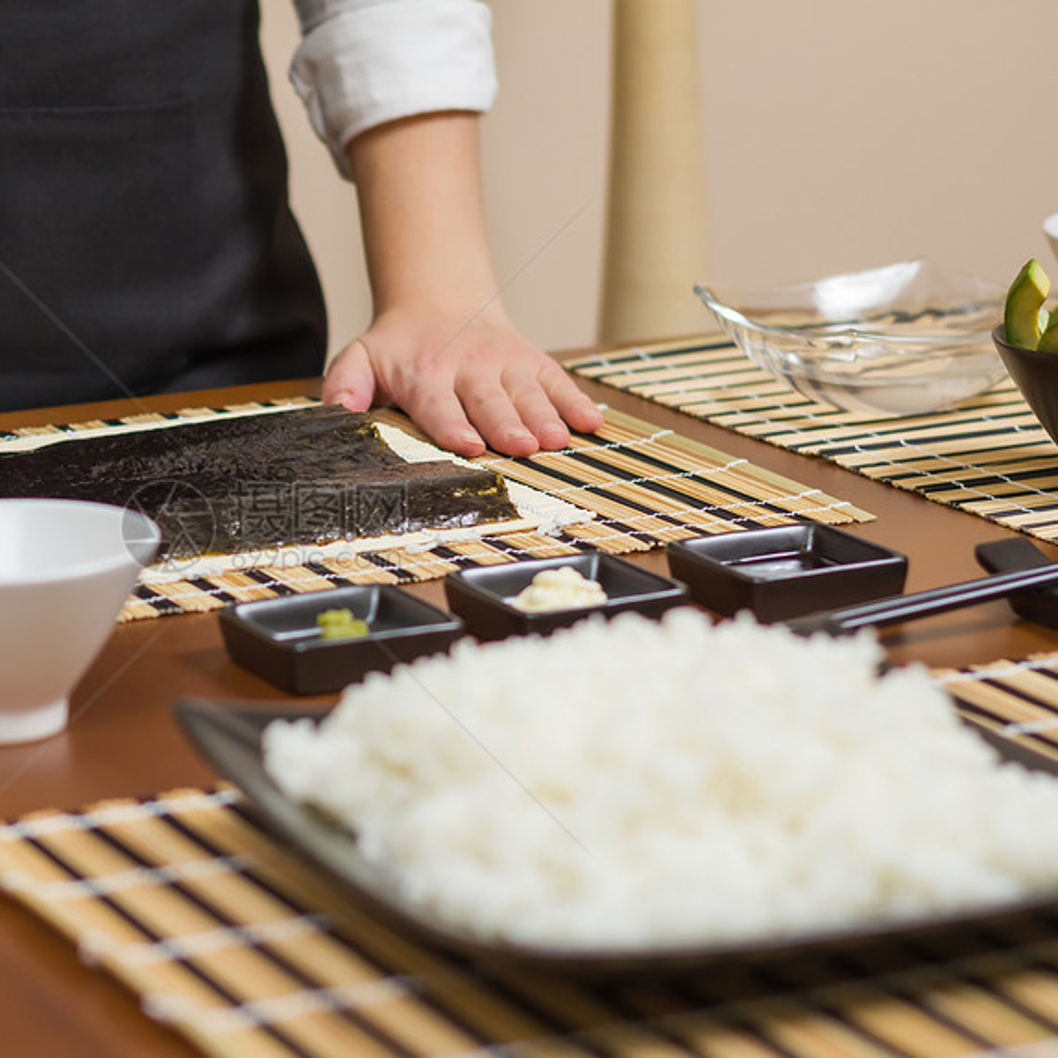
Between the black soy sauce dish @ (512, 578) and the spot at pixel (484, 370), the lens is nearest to the black soy sauce dish @ (512, 578).
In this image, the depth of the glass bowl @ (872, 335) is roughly 1171 millimeters.
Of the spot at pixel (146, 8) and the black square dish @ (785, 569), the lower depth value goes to the black square dish @ (785, 569).
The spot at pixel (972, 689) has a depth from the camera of 837 millimeters.
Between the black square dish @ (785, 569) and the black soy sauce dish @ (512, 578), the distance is 105 millimeters.
